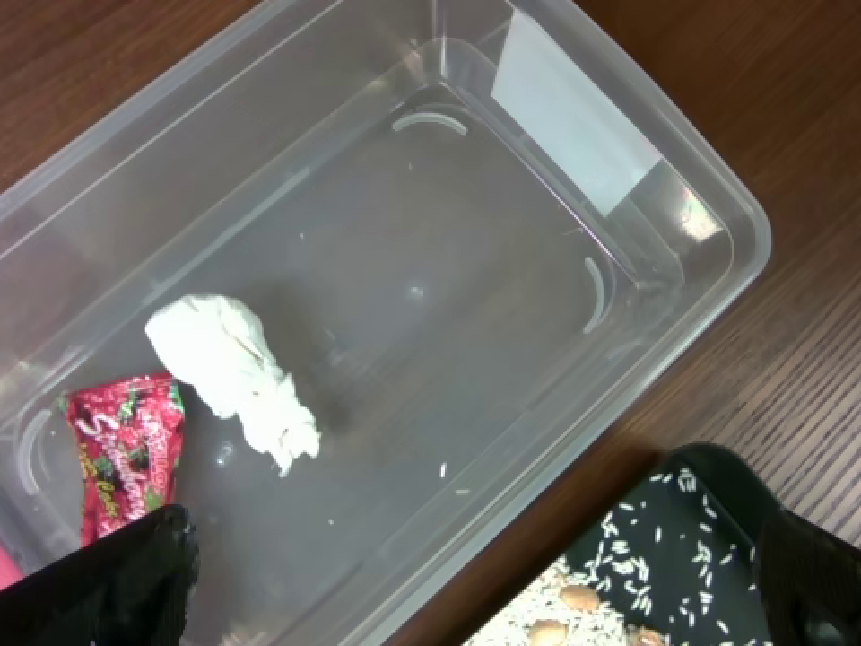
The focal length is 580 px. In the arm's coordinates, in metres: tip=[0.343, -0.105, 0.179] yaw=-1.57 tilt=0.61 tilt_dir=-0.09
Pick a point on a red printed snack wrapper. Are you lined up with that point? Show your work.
Red printed snack wrapper: at (124, 413)
Going straight down, the gripper lands at: (452, 463)
Gap right in the image ≈ -0.150 m
Gap up in the image ≈ 0.022 m
Image right, in the arm's axes = (cos(yaw), sin(yaw)) = (cos(-1.57), sin(-1.57)) = (0.001, -1.000)
Image up, in the arm's axes = (-sin(yaw), cos(yaw)) = (1.000, 0.001)
Move = gap right × image right + gap up × image up = -0.150 × (0.001, -1.000) + 0.022 × (1.000, 0.001) = (0.022, 0.150) m
New position = tip + move = (0.343, -0.105) + (0.022, 0.150) = (0.365, 0.045) m
Distance to move = √(0.022² + 0.150²) = 0.152 m
Lined up (within 0.02 m)? 0.152 ≥ 0.02, so no
